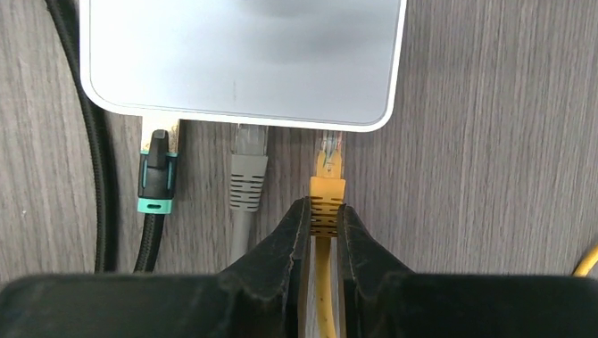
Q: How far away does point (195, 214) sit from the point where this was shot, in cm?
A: approx. 15.8 centimeters
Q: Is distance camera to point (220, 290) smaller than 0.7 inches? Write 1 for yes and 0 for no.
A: 0
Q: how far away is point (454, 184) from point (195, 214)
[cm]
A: approx. 12.1 centimeters
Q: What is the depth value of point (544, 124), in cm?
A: approx. 18.9 centimeters
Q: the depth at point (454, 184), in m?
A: approx. 0.184 meters
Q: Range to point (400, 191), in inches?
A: approx. 7.0 inches
